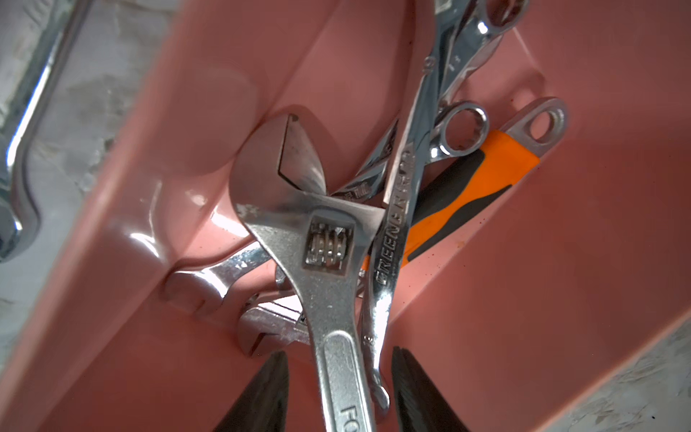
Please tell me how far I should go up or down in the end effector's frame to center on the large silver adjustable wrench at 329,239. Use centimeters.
3.7 centimeters up
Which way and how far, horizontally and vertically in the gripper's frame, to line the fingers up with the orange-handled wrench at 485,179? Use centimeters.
6.9 centimeters to the right, then 5.3 centimeters up
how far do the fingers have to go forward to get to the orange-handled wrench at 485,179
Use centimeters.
5.0 centimeters
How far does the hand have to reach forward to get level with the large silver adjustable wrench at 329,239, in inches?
1.0 inches
